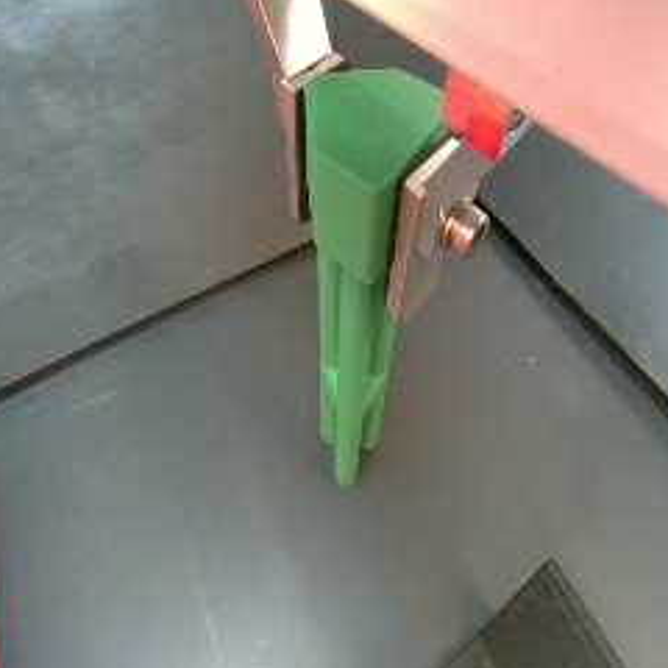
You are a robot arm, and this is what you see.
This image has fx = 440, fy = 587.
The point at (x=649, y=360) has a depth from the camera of 24.2 cm.
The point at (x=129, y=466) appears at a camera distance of 23.2 cm.
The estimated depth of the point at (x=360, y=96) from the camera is 12.7 cm.
